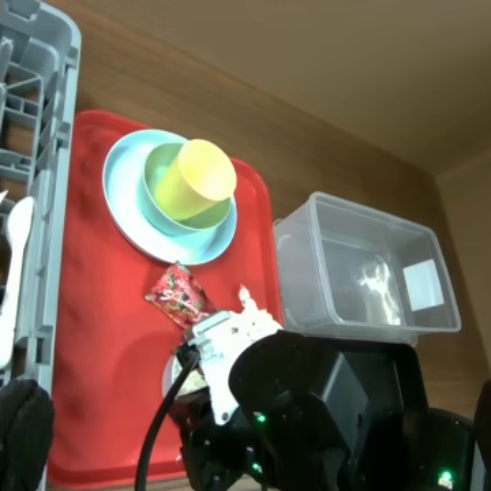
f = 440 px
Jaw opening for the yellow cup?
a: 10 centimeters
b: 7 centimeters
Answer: b
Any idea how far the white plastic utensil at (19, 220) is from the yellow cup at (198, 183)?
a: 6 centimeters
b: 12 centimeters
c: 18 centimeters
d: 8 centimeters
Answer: c
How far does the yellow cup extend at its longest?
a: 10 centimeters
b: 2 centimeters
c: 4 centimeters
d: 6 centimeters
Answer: a
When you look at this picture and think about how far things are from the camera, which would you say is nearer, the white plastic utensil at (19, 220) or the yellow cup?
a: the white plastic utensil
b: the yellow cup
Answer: a
